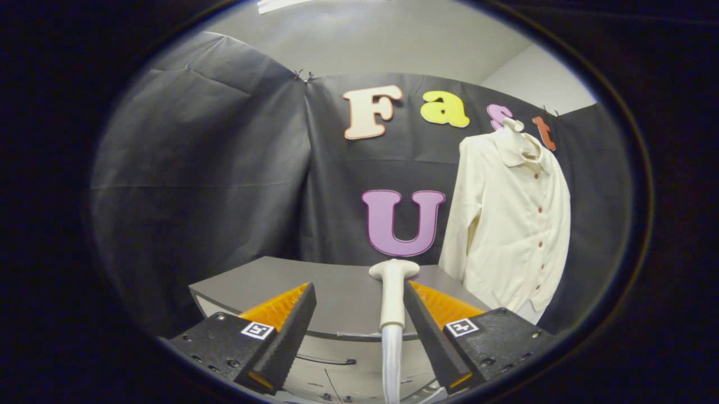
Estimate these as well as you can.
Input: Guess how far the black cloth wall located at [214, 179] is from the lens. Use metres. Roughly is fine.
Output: 0.37 metres
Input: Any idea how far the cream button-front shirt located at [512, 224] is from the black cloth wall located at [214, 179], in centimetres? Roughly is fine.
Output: 75 centimetres
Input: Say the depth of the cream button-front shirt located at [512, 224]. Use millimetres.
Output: 309 millimetres
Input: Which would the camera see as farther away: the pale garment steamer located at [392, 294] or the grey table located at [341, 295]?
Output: the grey table
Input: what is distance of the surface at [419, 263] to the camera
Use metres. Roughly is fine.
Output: 0.70 metres
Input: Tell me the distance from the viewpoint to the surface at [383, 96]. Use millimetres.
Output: 694 millimetres
